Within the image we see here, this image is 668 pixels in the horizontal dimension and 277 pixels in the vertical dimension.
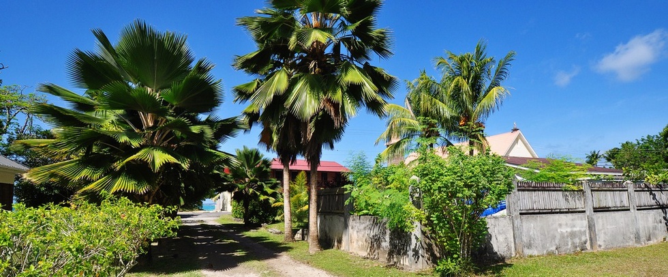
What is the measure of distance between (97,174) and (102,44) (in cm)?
323

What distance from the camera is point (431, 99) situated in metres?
17.7

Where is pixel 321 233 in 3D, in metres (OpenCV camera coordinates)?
(-0.46, 3.47, 14.54)

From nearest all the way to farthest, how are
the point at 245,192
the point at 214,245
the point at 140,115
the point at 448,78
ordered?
the point at 140,115 → the point at 214,245 → the point at 448,78 → the point at 245,192

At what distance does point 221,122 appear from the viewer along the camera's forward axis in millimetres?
11508

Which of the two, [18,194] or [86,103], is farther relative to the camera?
[18,194]

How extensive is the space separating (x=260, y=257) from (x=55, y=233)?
8287 millimetres

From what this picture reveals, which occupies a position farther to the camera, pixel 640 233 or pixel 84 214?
pixel 640 233

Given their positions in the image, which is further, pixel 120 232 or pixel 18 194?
pixel 18 194

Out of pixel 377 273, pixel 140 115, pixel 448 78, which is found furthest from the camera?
pixel 448 78

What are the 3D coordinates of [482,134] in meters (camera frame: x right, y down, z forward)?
(6.41, -0.16, 17.14)

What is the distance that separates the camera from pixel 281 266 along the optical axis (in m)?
10.4

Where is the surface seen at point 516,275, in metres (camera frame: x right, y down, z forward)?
(3.65, 2.74, 7.98)

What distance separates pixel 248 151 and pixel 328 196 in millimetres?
12051

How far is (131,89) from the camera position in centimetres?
924

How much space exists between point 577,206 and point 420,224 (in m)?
5.14

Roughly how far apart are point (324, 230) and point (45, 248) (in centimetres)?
1086

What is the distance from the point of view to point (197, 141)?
10703 mm

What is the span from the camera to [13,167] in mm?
13188

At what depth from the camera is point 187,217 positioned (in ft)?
128

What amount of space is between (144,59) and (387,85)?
7177mm

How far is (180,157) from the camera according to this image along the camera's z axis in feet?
32.6

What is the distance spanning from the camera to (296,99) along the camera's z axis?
11.3 m
